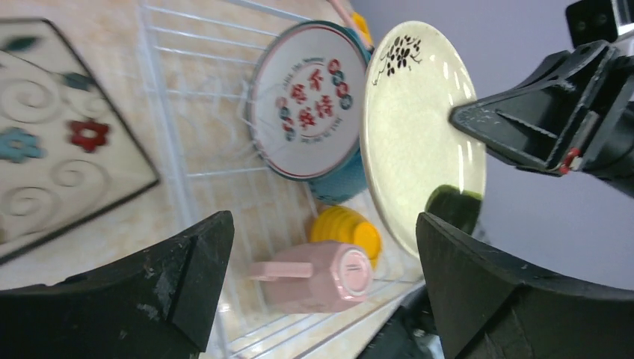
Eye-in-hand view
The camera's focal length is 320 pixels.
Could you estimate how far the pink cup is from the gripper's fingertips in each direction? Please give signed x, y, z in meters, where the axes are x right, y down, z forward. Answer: (-0.006, 0.078, 0.174)
